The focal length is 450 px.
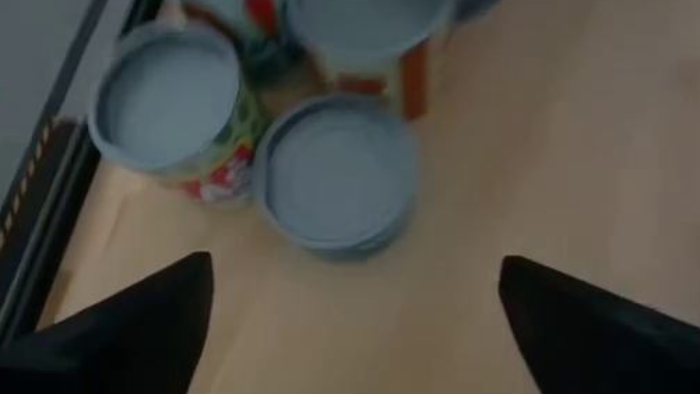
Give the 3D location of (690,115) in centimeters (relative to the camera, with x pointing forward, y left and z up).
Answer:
(33.7, -24.5, 5.9)

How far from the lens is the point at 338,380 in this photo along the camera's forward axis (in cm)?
17.8

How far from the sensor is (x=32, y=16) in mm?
1655

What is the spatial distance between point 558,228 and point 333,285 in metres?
0.09

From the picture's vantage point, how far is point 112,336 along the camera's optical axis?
6.2 cm

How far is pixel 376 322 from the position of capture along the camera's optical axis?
0.18m

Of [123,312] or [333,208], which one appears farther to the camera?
[333,208]

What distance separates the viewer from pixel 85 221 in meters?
0.39

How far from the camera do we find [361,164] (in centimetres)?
17.6

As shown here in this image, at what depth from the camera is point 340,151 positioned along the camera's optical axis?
178 millimetres

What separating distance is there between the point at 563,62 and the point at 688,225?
0.19m

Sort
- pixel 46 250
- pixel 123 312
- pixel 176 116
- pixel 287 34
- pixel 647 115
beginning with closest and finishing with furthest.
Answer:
pixel 123 312, pixel 176 116, pixel 287 34, pixel 647 115, pixel 46 250

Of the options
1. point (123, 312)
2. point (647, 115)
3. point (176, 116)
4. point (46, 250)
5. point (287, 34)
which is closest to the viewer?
point (123, 312)

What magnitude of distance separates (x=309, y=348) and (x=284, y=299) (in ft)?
0.07

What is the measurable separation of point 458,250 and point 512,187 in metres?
0.04

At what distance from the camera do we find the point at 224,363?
18.7 centimetres

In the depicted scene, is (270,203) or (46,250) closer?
(270,203)

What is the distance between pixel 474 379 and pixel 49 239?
0.37m

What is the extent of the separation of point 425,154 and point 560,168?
0.06 metres

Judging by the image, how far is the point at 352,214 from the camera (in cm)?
17.1

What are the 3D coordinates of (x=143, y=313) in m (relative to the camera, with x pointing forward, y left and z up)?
(0.070, 0.033, -0.019)

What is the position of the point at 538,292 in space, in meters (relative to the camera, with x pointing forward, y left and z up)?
(0.094, -0.039, -0.020)

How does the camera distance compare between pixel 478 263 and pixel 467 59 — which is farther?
pixel 467 59
